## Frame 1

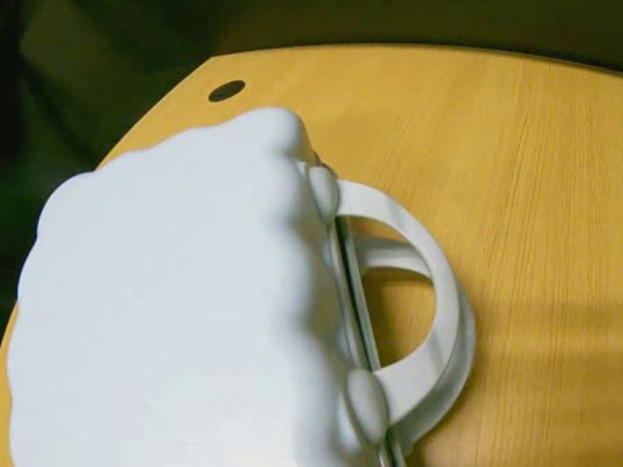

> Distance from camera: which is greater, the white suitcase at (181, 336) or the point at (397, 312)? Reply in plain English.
Of the white suitcase at (181, 336) and the point at (397, 312), the one with the larger depth is the point at (397, 312).
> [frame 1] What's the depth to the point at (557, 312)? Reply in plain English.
Relative to the camera, the point at (557, 312) sits at a depth of 28.1 centimeters.
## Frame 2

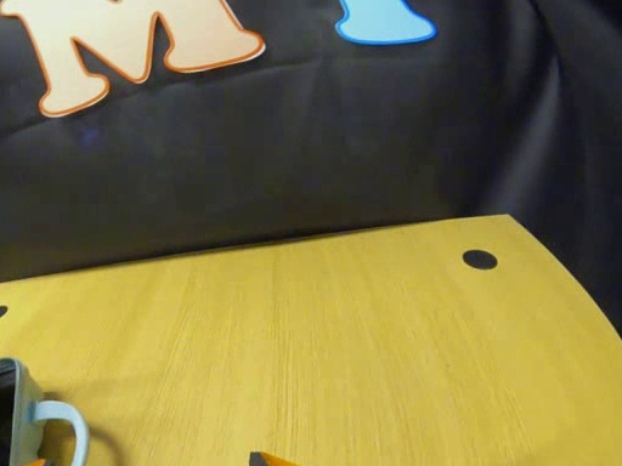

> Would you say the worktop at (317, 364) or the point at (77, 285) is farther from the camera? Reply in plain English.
Of the pair the worktop at (317, 364) and the point at (77, 285), the one farther out is the point at (77, 285).
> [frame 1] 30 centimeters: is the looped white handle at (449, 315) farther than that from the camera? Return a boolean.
false
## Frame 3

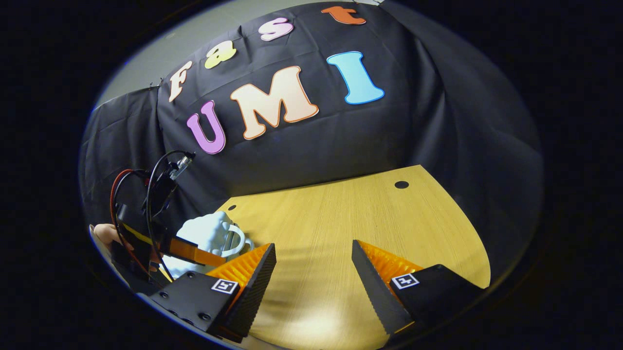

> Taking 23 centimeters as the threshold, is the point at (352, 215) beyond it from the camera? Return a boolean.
true
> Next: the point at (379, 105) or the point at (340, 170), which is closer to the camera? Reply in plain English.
In the comparison between the point at (379, 105) and the point at (340, 170), the closer to the camera is the point at (379, 105).
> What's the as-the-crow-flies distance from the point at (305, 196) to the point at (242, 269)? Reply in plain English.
The point at (242, 269) lies at a distance from the point at (305, 196) of about 61.8 centimeters.
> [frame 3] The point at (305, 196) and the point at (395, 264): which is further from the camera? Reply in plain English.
Between the point at (305, 196) and the point at (395, 264), the object deeper in the scene is the point at (305, 196).
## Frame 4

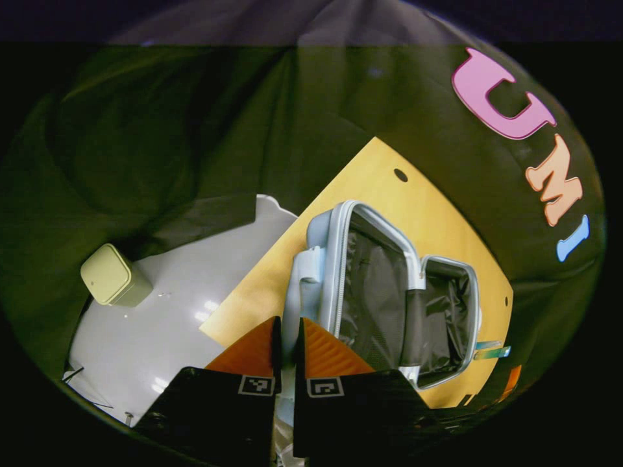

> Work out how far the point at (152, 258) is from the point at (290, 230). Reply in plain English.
The point at (152, 258) and the point at (290, 230) are 85.5 centimeters apart.
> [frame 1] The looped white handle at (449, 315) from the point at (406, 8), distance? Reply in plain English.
Between the looped white handle at (449, 315) and the point at (406, 8), the distance is 51.7 centimeters.
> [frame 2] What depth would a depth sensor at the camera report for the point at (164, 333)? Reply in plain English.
From the lens, the point at (164, 333) is about 49.5 centimeters away.
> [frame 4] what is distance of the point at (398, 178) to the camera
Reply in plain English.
The distance between the lens and the point at (398, 178) is 56.1 centimeters.
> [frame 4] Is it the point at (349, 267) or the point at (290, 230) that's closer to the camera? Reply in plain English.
Comparing how far the point at (349, 267) and the point at (290, 230) are from the camera, the nearer is the point at (349, 267).
